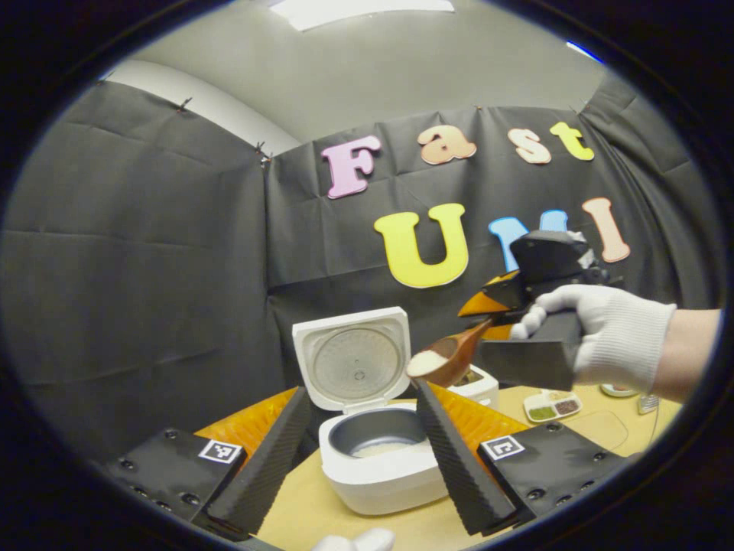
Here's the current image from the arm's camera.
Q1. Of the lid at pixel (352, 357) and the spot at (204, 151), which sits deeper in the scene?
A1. The spot at (204, 151)

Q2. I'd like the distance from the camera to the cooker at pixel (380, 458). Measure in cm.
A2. ~31.7 cm

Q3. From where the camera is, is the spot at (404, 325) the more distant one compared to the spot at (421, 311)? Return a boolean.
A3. False

